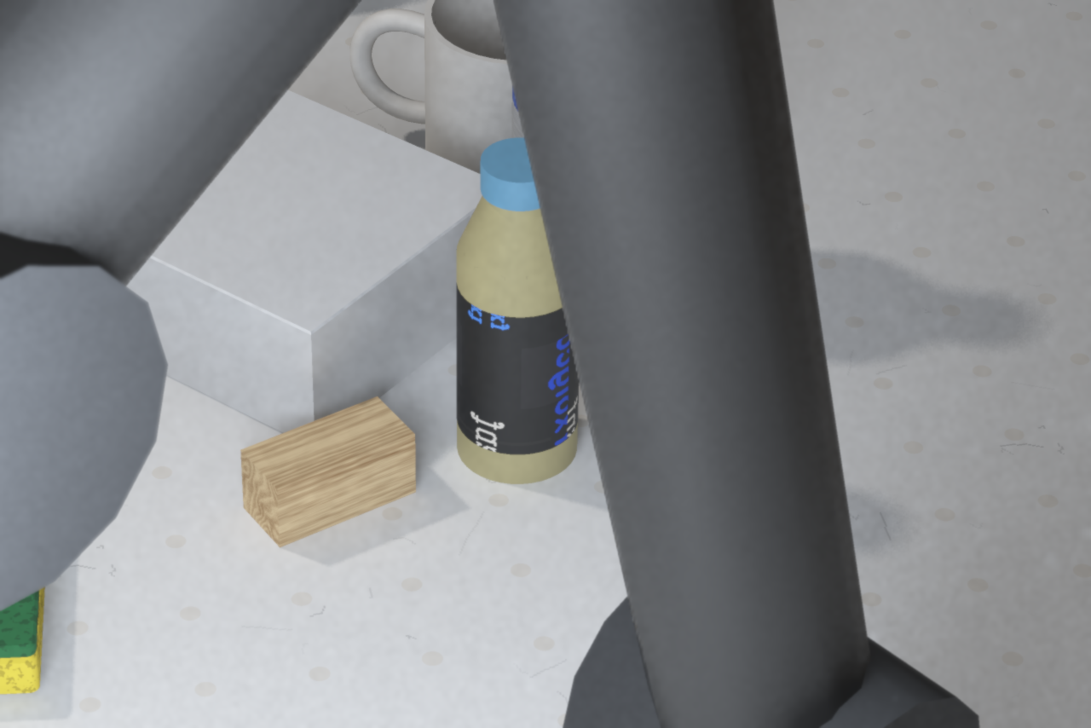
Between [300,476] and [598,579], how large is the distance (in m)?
0.121

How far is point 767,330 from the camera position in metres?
0.860

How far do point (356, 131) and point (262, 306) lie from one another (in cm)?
12.7

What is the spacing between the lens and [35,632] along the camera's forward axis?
127.4cm

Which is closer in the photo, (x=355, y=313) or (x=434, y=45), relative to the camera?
(x=355, y=313)

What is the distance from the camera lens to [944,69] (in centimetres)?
162.3

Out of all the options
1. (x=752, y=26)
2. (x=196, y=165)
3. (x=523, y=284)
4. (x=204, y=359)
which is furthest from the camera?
(x=204, y=359)

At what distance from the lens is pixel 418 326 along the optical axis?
1.427m

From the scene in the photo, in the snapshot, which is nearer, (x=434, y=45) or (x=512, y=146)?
(x=512, y=146)

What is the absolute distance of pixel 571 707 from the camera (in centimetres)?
102.3

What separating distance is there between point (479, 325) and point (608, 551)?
0.101 m

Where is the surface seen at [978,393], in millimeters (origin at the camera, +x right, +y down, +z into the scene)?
(177, 12, 1432)

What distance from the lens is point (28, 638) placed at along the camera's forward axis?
127.0 centimetres

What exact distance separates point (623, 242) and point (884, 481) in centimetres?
57.3

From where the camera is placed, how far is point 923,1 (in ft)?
5.480

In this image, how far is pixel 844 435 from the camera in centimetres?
140.9

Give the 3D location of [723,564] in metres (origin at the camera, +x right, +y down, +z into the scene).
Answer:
(0.046, 0.052, 0.916)
